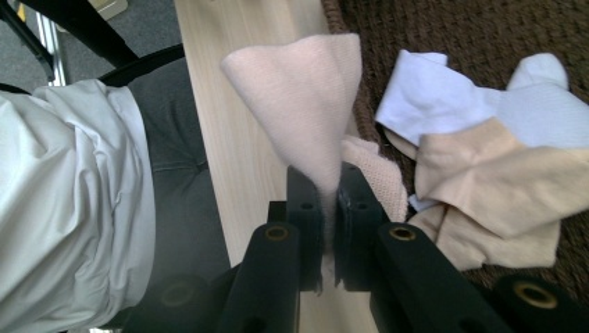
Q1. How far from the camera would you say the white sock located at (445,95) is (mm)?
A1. 275 millimetres

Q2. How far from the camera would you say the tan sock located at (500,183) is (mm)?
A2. 236 millimetres

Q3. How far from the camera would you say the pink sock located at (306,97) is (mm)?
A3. 93 millimetres

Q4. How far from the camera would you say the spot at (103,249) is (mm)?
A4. 378 millimetres

